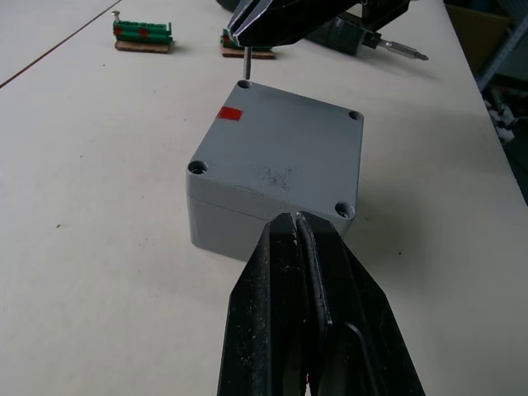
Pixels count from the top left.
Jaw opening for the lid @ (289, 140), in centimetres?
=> 6.9 centimetres
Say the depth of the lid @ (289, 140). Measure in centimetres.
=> 15.1 centimetres
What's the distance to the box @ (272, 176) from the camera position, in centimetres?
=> 13.5 centimetres
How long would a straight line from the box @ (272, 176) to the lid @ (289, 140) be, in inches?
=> 1.0 inches
